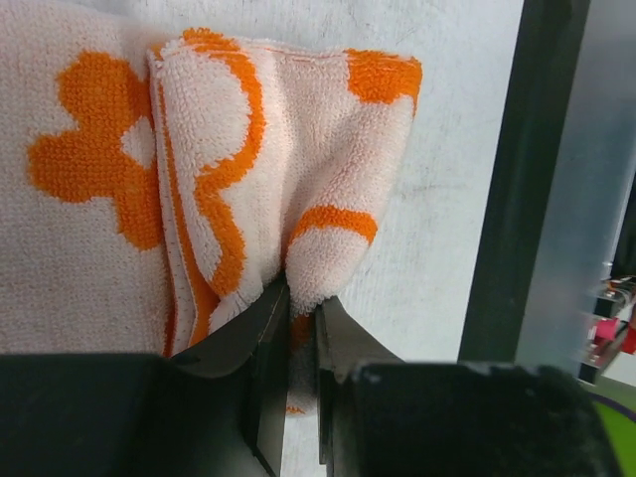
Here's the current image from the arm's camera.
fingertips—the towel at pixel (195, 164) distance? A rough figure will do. 7 cm
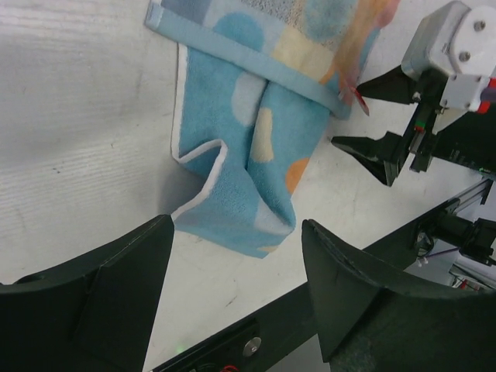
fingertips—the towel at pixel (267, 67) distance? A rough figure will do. 17 cm
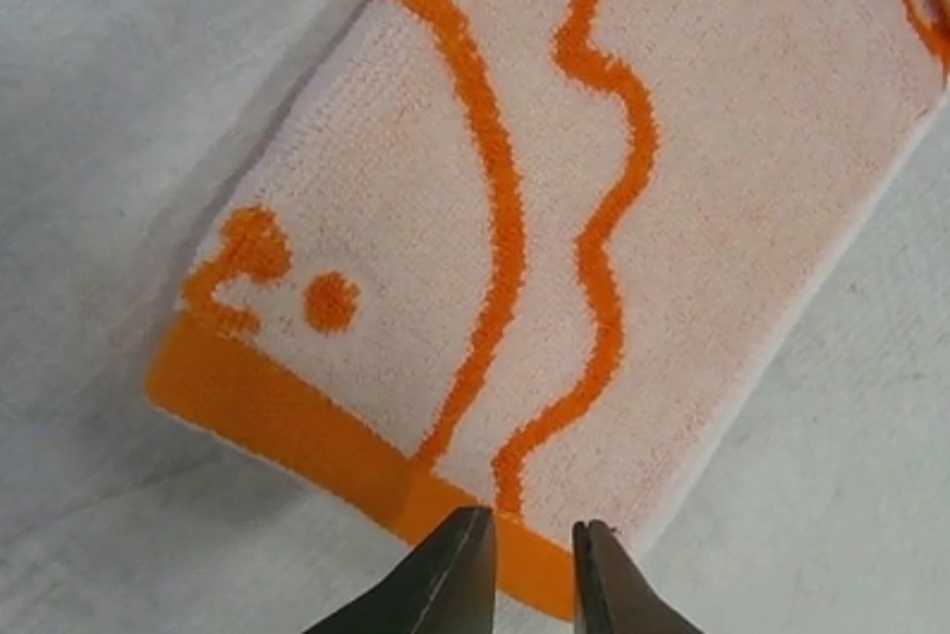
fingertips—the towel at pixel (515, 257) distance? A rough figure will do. 6 cm
